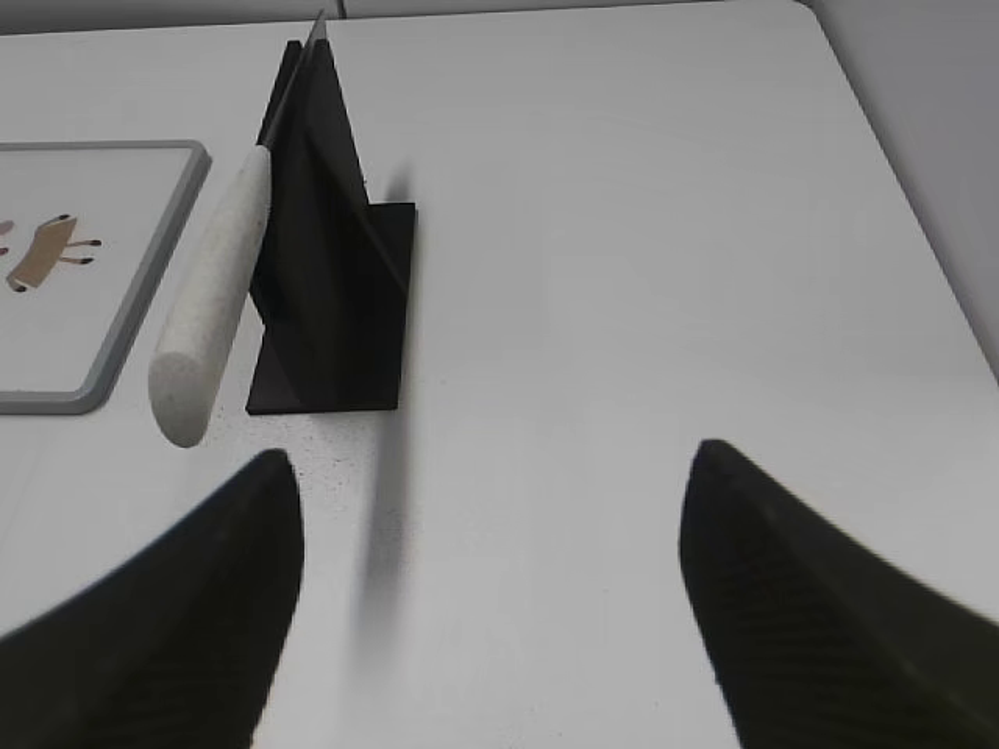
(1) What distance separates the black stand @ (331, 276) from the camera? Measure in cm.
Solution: Roughly 38.6 centimeters.
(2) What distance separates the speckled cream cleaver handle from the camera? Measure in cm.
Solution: Roughly 24.4 centimeters.
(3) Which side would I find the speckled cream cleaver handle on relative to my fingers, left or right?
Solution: Left.
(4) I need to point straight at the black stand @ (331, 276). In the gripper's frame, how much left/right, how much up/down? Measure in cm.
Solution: Left by 7.7 centimeters, down by 5.5 centimeters.
